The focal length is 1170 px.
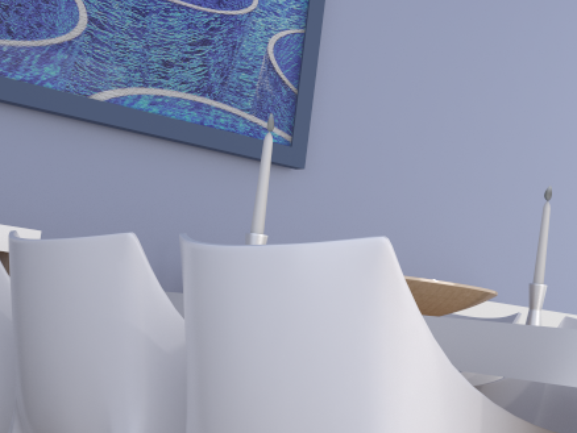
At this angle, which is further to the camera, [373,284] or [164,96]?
[164,96]

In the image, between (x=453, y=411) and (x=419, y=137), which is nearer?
(x=453, y=411)

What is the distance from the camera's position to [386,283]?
49.9 inches

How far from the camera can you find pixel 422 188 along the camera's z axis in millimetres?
4190

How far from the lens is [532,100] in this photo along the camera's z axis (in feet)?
14.8

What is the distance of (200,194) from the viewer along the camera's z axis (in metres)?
3.66

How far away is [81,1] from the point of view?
3366 mm

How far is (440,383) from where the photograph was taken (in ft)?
4.27

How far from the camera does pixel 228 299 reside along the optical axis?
140 centimetres

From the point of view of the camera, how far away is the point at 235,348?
4.57 feet

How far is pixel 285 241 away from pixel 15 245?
197 centimetres

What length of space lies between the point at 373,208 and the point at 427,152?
0.33 meters

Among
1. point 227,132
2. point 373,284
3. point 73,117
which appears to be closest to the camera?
point 373,284

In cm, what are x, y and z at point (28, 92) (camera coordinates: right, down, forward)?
(-70, -33, 327)

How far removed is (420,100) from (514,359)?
9.37 feet

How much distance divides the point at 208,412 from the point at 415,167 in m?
2.80

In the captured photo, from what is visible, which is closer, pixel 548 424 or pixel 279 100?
pixel 548 424

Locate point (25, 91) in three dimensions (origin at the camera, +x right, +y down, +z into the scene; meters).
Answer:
(-0.70, -0.33, 3.27)

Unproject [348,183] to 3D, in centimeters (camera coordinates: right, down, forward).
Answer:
(21, -11, 399)

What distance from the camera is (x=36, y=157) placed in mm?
3356

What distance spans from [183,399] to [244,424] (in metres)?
0.39

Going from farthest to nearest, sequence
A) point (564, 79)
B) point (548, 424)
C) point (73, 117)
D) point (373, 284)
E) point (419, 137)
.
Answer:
point (564, 79)
point (419, 137)
point (73, 117)
point (548, 424)
point (373, 284)

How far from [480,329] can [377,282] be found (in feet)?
0.82
